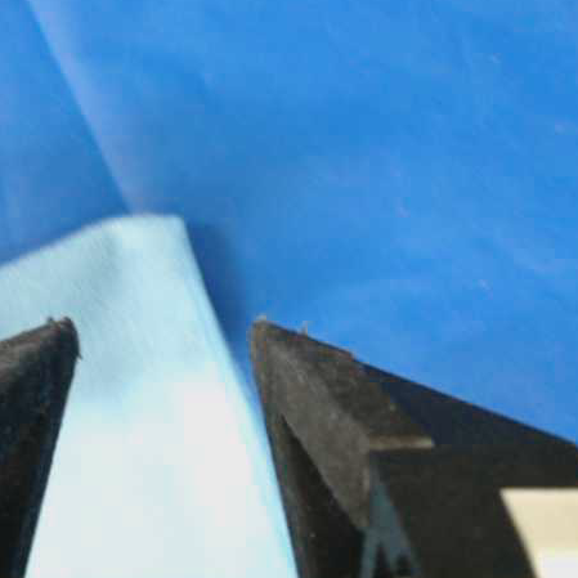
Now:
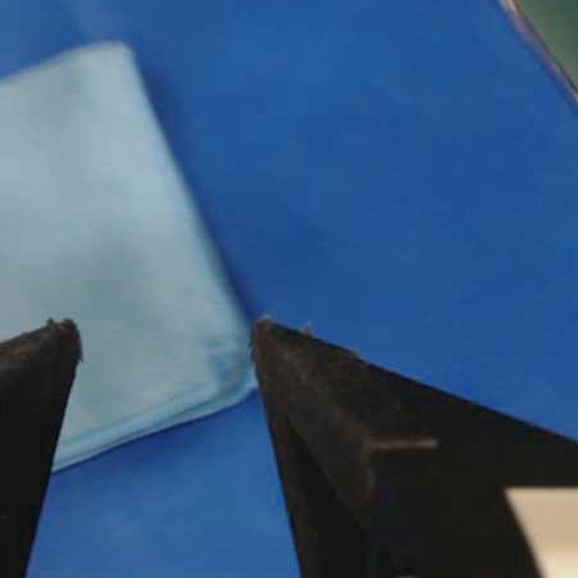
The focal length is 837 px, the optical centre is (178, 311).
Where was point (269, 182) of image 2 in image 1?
hidden
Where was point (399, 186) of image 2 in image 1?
[522, 407]
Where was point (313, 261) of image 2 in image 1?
hidden
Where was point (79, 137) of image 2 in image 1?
[114, 350]
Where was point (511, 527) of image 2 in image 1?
on the gripper
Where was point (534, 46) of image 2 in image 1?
out of view
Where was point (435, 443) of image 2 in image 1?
on the gripper
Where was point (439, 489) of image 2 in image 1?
on the gripper
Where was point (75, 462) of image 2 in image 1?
out of view
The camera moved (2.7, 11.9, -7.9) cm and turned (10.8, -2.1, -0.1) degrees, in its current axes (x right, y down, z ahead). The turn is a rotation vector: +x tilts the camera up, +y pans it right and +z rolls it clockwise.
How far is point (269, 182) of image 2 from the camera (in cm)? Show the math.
Match in image 1: hidden, so can't triangulate
Estimated depth ≈ 30.7 cm
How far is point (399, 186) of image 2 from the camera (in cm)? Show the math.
Match in image 1: (522, 407)
Lens distortion: small
Without the rotation = (522, 407) rotated by (-10.8, 2.1, 0.1) degrees = (573, 576)
Disparity in y = 576 - 186 = 390 px
Pixels from centre = 576 - 311 = 265 px
Depth = (focal length × move down - pixels from centre × move ahead) / disparity = (837 × 11.9 - 265 × (-7.9)) / 390 = (9960.3 - (-2093.5)) / 390 = 12053.8 / 390 = 30.9 cm
